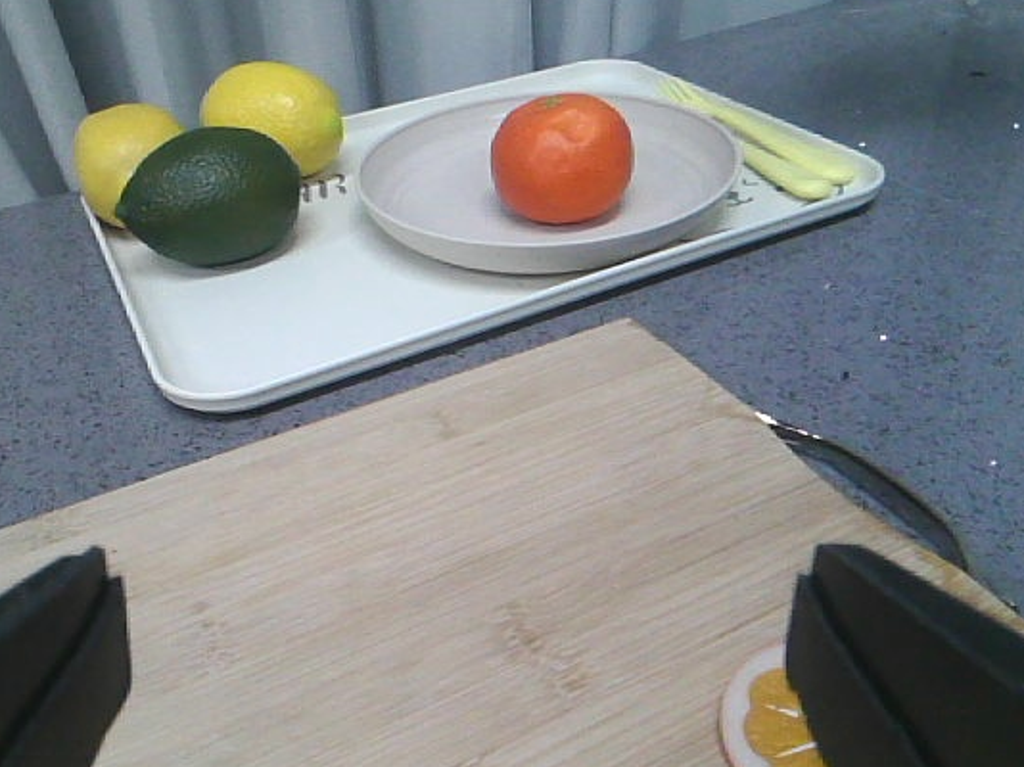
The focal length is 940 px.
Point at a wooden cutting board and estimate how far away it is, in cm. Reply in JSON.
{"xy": [443, 620], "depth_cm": 26.7}
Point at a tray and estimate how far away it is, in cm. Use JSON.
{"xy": [346, 303], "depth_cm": 43.4}
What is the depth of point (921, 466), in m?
0.32
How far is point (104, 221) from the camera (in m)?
0.50
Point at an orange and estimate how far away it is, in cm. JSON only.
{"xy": [562, 146], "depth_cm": 43.9}
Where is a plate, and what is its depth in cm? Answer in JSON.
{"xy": [426, 179], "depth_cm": 54.3}
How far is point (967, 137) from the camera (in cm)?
54.0
